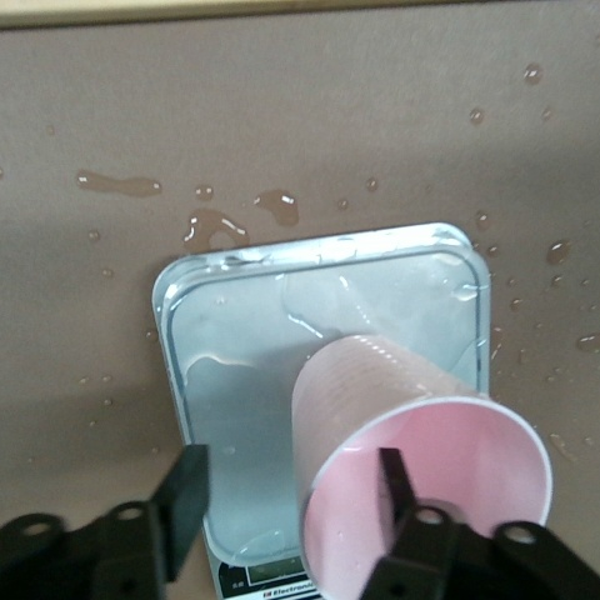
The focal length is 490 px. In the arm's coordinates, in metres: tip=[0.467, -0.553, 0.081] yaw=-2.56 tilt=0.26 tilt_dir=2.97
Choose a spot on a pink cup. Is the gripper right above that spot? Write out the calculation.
Pink cup: pixel (419, 450)
Where the gripper would land: (292, 488)
Error right in the image ≈ 0.058 m
Error up in the image ≈ -0.012 m (as if seen from straight overhead; perspective puts the point's pixel above the landing spot)
Image right, in the arm's axes = (cos(yaw), sin(yaw)) = (cos(-2.56), sin(-2.56)) = (-0.836, -0.549)
Image up, in the arm's axes = (-sin(yaw), cos(yaw)) = (0.549, -0.836)
Move = error right * image right + error up * image up = 0.058 * (-0.836, -0.549) + (-0.012) * (0.549, -0.836) = (-0.055, -0.022) m
New position = tip + move = (0.467, -0.553) + (-0.055, -0.022) = (0.412, -0.575) m
Length of the move = sqrt((-0.055)^2 + (-0.022)^2) = 0.059 m
Lined up (within 0.02 m)? 0.059 >= 0.02, so no
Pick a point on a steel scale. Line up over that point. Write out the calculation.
Steel scale: pixel (233, 375)
Where the gripper would land: (292, 488)
Error right in the image ≈ -0.017 m
Error up in the image ≈ 0.022 m
Image right, in the arm's axes = (cos(yaw), sin(yaw)) = (cos(-2.56), sin(-2.56)) = (-0.836, -0.549)
Image up, in the arm's axes = (-sin(yaw), cos(yaw)) = (0.549, -0.836)
Move = error right * image right + error up * image up = -0.017 * (-0.836, -0.549) + 0.022 * (0.549, -0.836) = (0.026, -0.009) m
New position = tip + move = (0.467, -0.553) + (0.026, -0.009) = (0.493, -0.562) m
Length of the move = sqrt(0.026^2 + (-0.009)^2) = 0.028 m
Lined up before the move (within 0.02 m)? 0.028 >= 0.02, so no
